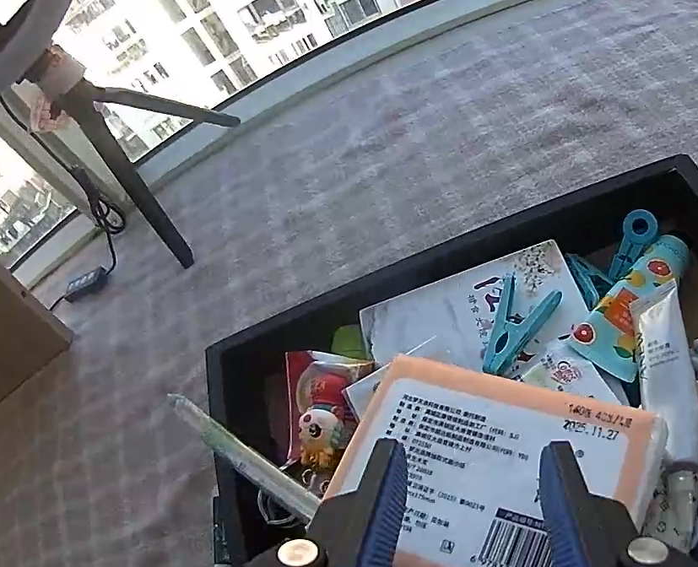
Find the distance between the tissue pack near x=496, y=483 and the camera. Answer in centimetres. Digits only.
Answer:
15.8
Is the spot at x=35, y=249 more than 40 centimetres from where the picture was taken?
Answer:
Yep.
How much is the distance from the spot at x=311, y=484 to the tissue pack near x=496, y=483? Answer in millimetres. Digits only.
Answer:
127
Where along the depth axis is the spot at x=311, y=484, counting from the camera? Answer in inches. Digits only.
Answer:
10.1
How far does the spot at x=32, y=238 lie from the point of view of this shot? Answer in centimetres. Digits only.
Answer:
57.5
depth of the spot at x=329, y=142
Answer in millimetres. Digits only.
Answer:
449
